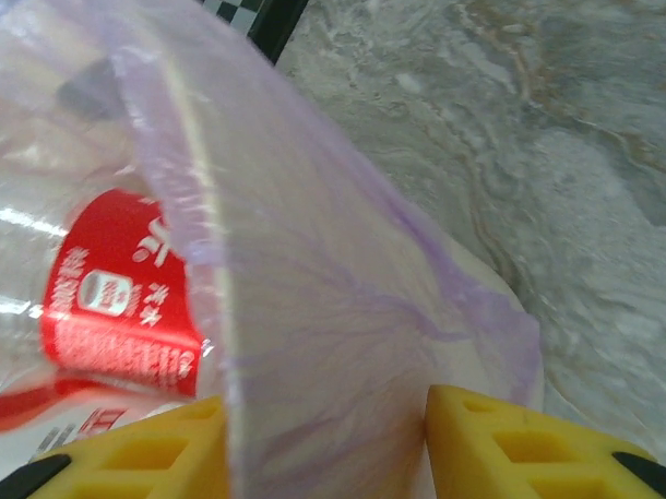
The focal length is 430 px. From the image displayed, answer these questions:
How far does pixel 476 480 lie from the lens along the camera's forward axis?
6.3cm

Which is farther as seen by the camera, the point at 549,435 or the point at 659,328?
the point at 659,328

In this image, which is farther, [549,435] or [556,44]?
[556,44]

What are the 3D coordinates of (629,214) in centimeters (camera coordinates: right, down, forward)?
(19.8, -2.3, 28.1)

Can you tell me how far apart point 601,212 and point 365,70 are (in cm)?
26.1

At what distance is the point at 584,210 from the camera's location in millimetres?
297

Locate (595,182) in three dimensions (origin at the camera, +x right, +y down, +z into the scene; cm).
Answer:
(18.4, -4.7, 29.5)

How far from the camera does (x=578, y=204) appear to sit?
0.30 m

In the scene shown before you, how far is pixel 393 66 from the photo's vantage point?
1.353ft

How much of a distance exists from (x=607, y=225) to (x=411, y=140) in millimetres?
175

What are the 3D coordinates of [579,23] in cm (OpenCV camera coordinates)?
(18.7, -17.2, 31.8)

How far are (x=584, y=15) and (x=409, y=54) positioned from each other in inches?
5.73

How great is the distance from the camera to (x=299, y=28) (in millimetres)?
500

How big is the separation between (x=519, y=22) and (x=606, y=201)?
6.60 inches

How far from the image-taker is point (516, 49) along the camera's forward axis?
1.127 ft

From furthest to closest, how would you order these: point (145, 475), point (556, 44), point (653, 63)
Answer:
point (556, 44) > point (653, 63) > point (145, 475)

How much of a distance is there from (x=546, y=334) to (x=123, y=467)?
0.30 m

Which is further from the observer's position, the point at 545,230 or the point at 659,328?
the point at 545,230

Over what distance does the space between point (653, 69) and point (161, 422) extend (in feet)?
1.18

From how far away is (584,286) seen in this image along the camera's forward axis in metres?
0.29

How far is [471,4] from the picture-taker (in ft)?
1.23

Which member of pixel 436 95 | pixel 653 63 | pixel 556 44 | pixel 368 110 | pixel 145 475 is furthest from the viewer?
pixel 368 110

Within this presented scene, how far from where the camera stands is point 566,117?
314mm
